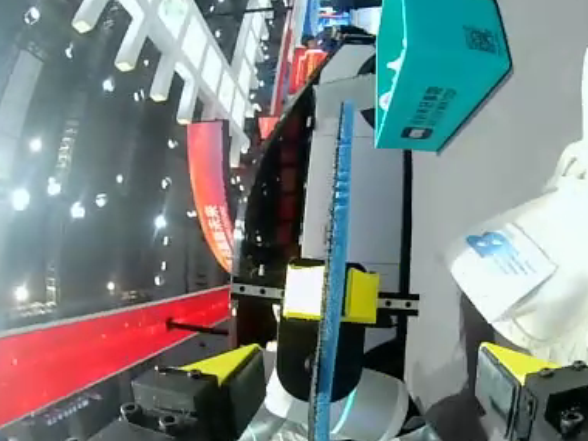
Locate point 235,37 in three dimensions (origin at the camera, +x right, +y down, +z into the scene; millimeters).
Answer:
(-1516, -4074, 6568)

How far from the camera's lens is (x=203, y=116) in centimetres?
659.3

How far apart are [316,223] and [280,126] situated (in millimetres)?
889

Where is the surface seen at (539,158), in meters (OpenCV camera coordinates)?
(0.250, -0.069, 0.267)

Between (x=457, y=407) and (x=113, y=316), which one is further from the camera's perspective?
(x=113, y=316)

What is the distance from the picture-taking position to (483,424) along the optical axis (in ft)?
1.08

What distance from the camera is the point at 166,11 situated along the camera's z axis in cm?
489.1

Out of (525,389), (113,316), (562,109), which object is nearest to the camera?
(525,389)

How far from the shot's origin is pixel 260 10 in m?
6.53

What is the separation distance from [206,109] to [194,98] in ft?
1.26

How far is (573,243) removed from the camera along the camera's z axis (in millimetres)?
86

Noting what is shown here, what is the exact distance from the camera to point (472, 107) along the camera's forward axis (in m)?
0.43

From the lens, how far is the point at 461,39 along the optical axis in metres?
0.32

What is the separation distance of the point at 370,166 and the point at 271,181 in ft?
2.73

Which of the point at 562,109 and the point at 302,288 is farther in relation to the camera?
the point at 562,109

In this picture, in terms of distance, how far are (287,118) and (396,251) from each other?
145.2cm

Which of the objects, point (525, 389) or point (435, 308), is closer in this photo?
point (525, 389)

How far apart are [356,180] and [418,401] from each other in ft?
6.89

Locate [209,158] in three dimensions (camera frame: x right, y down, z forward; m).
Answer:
(-1.631, -1.158, 6.035)

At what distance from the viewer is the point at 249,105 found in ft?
21.64

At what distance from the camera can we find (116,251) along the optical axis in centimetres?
490.3

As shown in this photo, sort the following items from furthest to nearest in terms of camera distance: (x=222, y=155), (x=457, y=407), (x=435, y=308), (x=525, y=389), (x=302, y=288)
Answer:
(x=222, y=155)
(x=435, y=308)
(x=457, y=407)
(x=302, y=288)
(x=525, y=389)

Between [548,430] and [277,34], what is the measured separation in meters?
7.87
